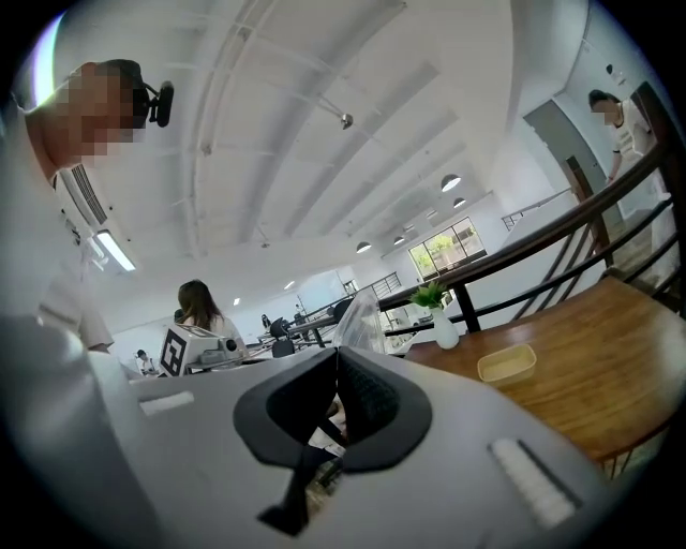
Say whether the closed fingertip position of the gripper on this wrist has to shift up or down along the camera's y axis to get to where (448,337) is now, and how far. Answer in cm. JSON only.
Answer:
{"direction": "down", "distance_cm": 24.6}

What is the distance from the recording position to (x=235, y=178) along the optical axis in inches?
97.74

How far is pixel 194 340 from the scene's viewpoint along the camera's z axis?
0.507 feet

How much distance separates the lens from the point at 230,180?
2461mm

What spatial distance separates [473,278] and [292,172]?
3.672 meters

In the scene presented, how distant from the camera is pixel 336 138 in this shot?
2752 mm

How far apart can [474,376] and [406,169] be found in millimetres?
5187

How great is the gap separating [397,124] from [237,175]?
3410 millimetres

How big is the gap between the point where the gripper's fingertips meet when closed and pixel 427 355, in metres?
0.784

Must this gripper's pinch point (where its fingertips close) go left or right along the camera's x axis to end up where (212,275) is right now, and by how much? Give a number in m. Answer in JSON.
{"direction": "left", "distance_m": 3.481}

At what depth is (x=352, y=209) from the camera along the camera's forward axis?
512.4 centimetres

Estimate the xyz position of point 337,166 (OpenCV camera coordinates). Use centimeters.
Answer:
(-4.1, -241.8, 343.0)

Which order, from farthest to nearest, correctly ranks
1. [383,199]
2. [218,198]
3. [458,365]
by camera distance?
[383,199] > [218,198] > [458,365]

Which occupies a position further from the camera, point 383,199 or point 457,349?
point 383,199

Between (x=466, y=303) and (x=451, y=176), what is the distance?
12.565ft

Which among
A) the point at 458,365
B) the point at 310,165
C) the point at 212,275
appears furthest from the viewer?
the point at 212,275

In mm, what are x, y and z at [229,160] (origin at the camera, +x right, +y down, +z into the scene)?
(-1811, -1822, 2088)

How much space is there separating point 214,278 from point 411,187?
675.7 centimetres

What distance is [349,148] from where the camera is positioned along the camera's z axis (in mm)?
3091

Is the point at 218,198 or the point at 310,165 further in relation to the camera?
the point at 310,165

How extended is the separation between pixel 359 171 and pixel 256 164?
8.185 ft

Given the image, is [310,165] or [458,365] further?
[310,165]

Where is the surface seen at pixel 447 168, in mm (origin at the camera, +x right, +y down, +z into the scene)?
(3687, -3425, 4366)

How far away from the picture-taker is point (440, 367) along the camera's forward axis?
20.95 inches

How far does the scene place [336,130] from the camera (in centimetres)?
254.4

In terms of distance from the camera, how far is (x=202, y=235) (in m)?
2.861

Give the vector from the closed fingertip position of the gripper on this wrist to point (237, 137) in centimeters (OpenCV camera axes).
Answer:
(-153.4, -206.0, 170.3)
